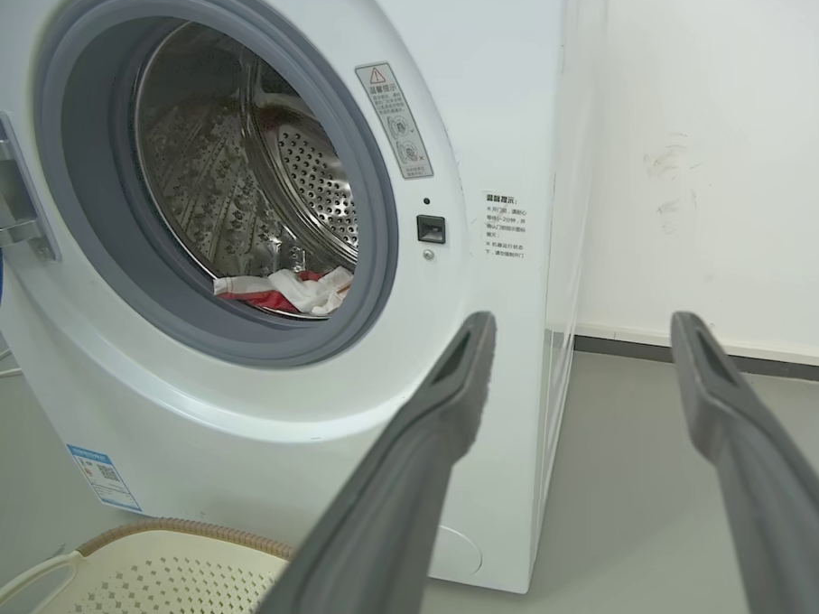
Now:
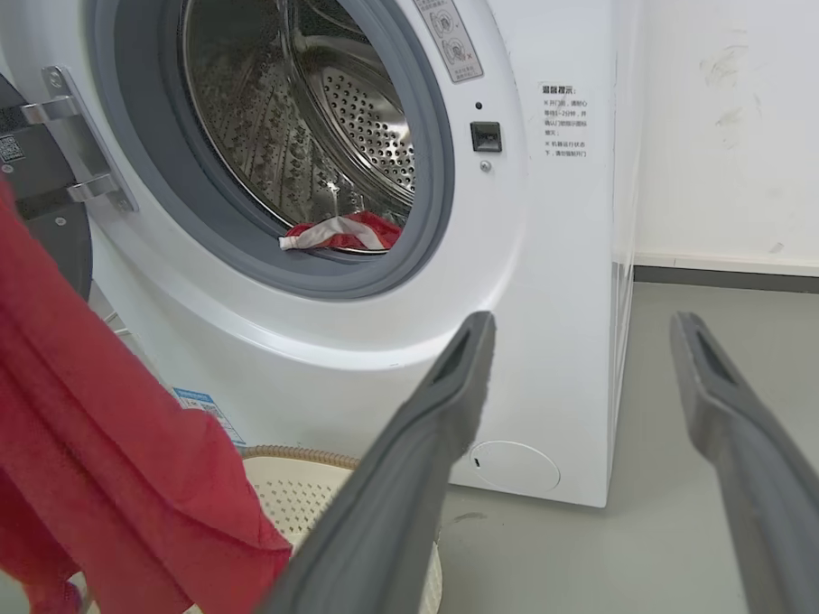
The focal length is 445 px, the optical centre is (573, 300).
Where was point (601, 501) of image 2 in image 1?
[523, 587]
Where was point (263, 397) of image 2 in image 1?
[167, 461]
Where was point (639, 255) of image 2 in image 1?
[581, 326]
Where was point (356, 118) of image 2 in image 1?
[308, 175]
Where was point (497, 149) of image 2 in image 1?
[440, 240]
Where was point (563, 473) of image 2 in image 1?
[485, 555]
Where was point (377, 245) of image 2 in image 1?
[314, 309]
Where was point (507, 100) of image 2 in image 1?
[453, 200]
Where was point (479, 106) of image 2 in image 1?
[426, 201]
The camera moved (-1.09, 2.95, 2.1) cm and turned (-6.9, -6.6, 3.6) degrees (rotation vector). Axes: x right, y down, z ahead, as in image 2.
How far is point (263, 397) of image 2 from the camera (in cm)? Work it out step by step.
In image 1: (167, 461)
Lens distortion: too large to triangulate
Depth by eye ≈ 55.9 cm
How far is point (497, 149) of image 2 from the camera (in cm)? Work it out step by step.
In image 1: (440, 240)
Lens distortion: small
Without the rotation = (440, 240) rotated by (6.9, 6.6, -3.6) degrees = (487, 194)
Disparity in y = 194 − 149 = 45 px
Pixels from centre = 194 − 300 = -106 px
Depth = (focal length × move down − pixels from centre × move ahead) ÷ disparity = (445 × 2.95 − (-106) × 2.1) ÷ 45 = (1312.75 − (-222.6)) ÷ 45 = 1535.35 ÷ 45 = 34.1 cm
